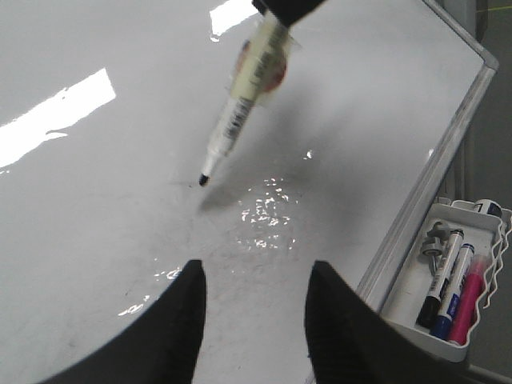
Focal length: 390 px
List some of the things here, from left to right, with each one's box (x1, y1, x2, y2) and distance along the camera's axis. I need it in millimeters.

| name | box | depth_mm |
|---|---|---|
| white plastic tray | [381, 201, 512, 362] | 509 |
| blue marker | [430, 244, 474, 340] | 412 |
| pink marker | [447, 254, 490, 346] | 435 |

